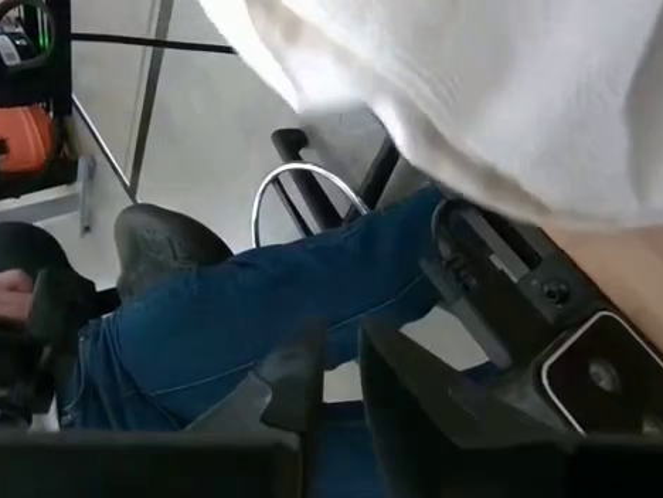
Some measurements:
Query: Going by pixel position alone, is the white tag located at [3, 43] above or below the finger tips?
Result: above
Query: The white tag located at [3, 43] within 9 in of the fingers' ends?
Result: nope
